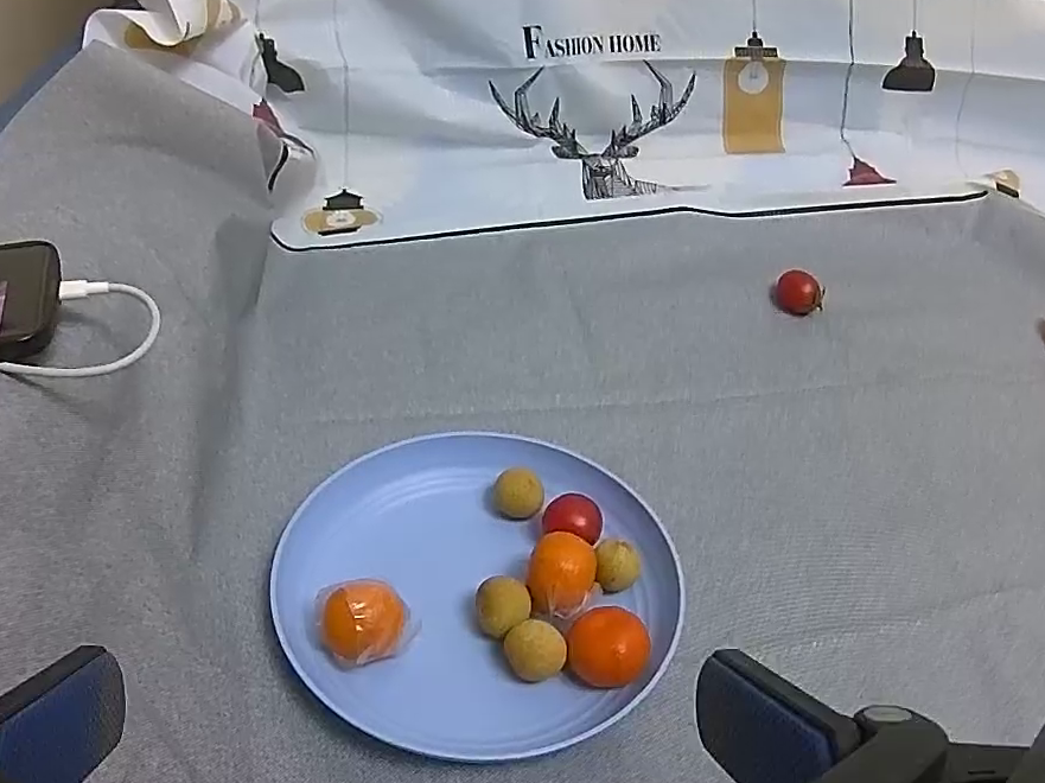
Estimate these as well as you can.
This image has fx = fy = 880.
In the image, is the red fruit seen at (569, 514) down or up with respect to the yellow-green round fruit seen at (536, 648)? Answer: Up.
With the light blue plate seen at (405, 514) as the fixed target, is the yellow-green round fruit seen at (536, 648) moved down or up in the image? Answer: Up.
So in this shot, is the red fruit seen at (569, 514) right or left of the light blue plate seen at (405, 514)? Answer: Right.
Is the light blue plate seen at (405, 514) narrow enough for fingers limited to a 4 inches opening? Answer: No.
